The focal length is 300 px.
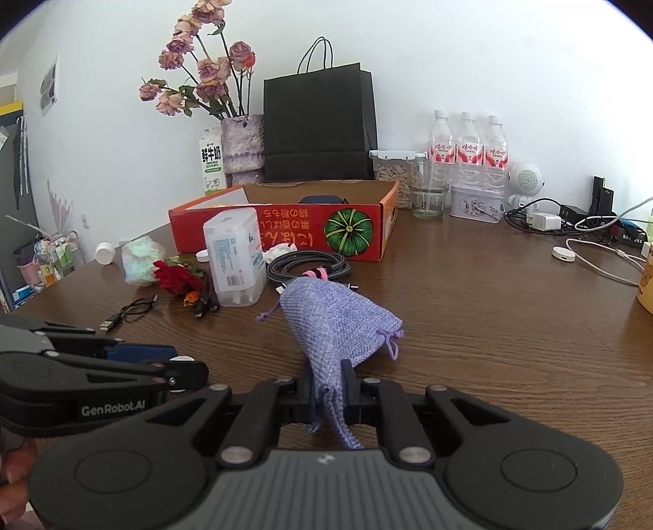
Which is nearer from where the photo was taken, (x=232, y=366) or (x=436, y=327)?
(x=232, y=366)

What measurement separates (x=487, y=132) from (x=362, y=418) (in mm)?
686

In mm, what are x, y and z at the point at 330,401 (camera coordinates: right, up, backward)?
(1, -39, -104)

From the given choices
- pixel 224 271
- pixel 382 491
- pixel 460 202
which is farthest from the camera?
pixel 460 202

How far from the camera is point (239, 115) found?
638mm

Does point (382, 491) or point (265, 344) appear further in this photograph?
point (265, 344)

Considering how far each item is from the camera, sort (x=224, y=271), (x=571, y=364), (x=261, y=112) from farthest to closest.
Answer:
(x=261, y=112)
(x=224, y=271)
(x=571, y=364)

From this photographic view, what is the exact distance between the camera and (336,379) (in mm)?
109

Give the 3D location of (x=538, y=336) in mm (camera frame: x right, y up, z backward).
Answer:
(179, -36, -211)

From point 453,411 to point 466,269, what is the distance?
301 millimetres

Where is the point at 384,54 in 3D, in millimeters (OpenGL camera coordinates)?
(135, 571, -547)

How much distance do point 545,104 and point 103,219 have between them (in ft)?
5.955

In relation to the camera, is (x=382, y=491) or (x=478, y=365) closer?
(x=382, y=491)

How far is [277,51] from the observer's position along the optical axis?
2.019 ft

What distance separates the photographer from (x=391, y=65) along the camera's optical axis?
1.822ft

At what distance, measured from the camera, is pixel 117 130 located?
0.930 m

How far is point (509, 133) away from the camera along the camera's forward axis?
532 millimetres

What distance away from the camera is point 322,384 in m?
0.108

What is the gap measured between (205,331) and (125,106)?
1.248 m

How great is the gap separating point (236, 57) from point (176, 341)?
62.2 cm

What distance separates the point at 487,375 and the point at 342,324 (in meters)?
0.112

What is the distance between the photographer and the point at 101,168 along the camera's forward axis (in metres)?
1.063

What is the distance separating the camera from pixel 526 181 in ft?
1.691
